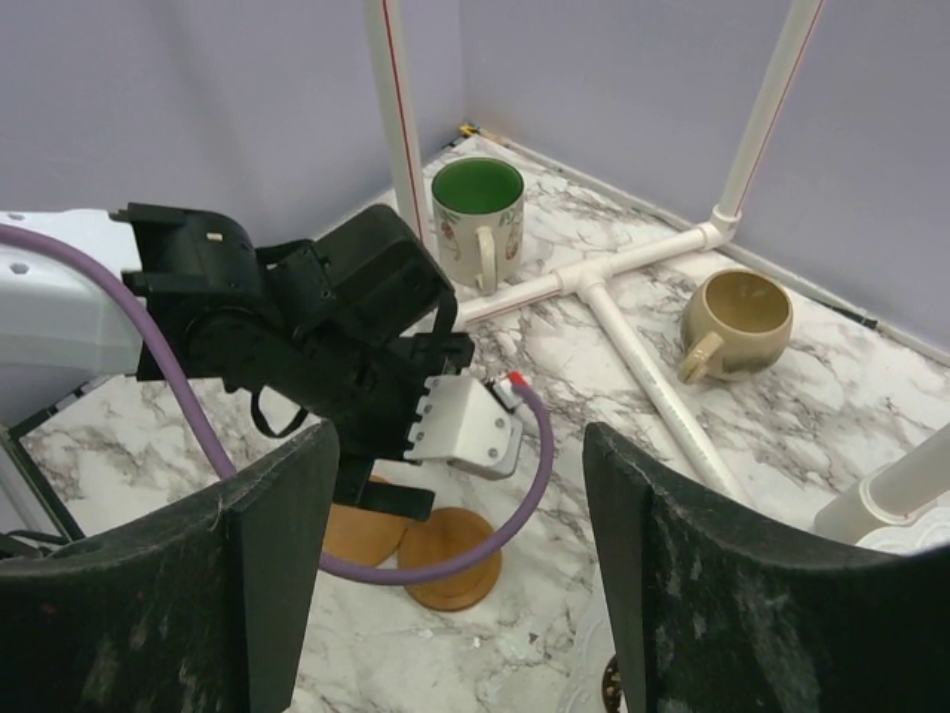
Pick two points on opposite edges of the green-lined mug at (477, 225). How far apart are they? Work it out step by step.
Real size: about 14.9 cm
Edges: (477, 158), (477, 287)
Size in the image = 287 - 158 = 129 px
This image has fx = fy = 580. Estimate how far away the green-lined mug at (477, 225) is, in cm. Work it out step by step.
Depth = focal length * real size / size in the image = 580 * 14.9 / 129 = 67.0 cm
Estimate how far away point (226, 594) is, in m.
0.09
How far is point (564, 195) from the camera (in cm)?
79.7
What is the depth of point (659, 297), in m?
0.68
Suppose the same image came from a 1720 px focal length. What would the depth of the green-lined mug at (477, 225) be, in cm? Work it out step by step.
Depth = focal length * real size / size in the image = 1720 * 14.9 / 129 = 198.7 cm
